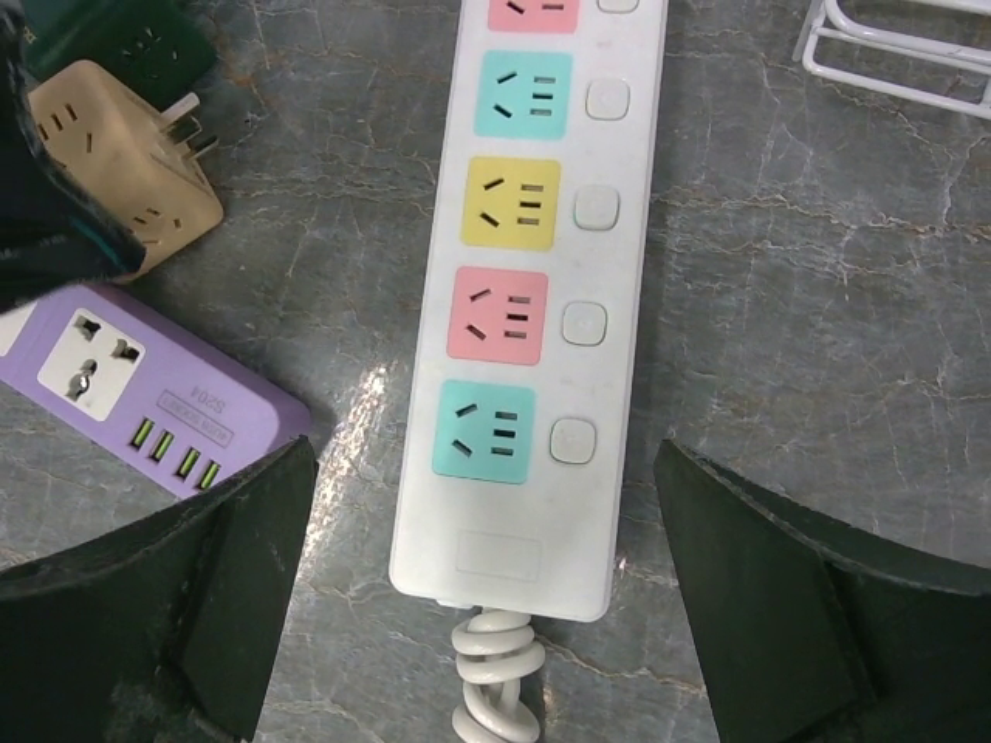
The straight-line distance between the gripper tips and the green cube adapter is 22 cm.
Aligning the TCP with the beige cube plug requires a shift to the left.
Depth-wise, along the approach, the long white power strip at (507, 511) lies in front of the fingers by 2 cm.
